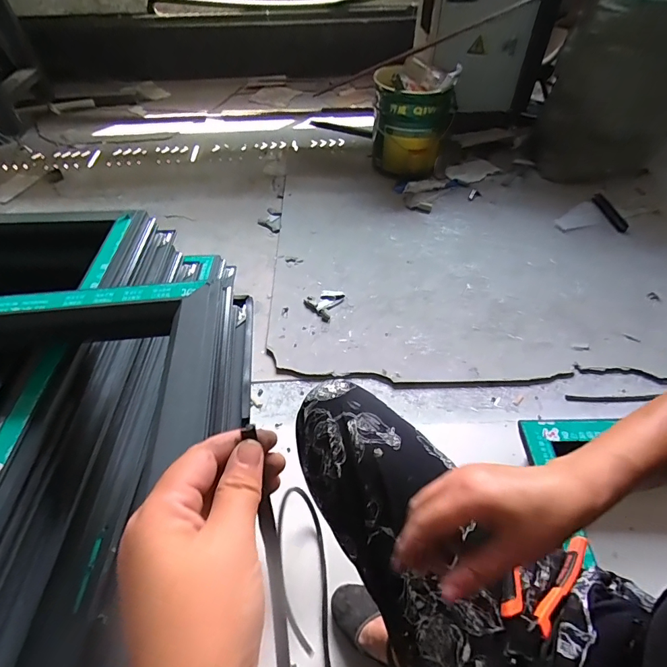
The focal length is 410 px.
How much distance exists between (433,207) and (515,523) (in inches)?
55.33

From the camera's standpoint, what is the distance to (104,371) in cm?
48.8

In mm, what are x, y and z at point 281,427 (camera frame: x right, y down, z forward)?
(-123, 224, 980)

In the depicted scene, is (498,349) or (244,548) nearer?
(244,548)

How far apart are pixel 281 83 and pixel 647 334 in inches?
88.74

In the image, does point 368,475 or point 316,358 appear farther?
point 316,358

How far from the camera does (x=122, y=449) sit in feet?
1.61

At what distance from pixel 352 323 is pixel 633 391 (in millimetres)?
723

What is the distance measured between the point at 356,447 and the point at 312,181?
4.716ft

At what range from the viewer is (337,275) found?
4.378 ft

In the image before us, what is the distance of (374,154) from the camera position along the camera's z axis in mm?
1686

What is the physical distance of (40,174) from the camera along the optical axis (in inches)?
69.87

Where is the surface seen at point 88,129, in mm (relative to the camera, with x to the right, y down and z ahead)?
(-1245, -1036, 2088)

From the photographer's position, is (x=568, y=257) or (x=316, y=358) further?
(x=568, y=257)

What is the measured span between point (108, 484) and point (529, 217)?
1.51m

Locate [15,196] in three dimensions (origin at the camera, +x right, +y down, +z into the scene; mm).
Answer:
(-1249, -539, 1615)

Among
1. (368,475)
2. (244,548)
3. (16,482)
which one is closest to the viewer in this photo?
(244,548)

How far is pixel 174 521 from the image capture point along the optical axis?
18.4 centimetres

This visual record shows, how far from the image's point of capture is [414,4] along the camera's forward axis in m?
1.63

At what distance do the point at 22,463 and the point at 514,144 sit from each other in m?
1.99

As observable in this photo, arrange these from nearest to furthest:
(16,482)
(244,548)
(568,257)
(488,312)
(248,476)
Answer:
(244,548) < (248,476) < (16,482) < (488,312) < (568,257)

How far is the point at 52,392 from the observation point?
41.3 cm

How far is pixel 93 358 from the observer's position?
47.2cm
